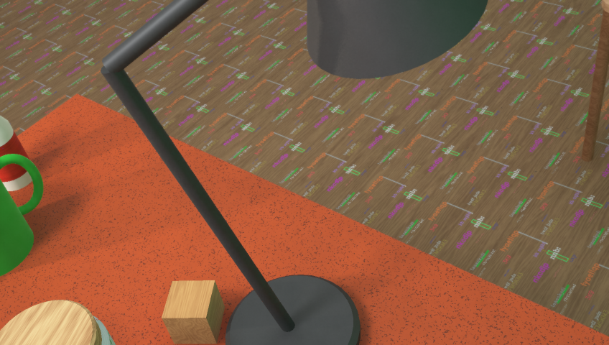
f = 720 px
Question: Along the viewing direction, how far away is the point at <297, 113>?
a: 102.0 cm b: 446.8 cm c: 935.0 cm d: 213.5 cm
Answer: d

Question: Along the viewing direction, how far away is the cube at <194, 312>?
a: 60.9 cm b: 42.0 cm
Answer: a

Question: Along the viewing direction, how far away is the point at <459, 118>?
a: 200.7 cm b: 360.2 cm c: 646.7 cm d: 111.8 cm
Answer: a

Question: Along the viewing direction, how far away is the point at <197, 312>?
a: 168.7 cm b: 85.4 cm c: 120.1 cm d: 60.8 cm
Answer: d

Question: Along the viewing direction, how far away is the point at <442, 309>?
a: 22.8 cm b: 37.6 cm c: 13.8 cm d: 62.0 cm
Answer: d

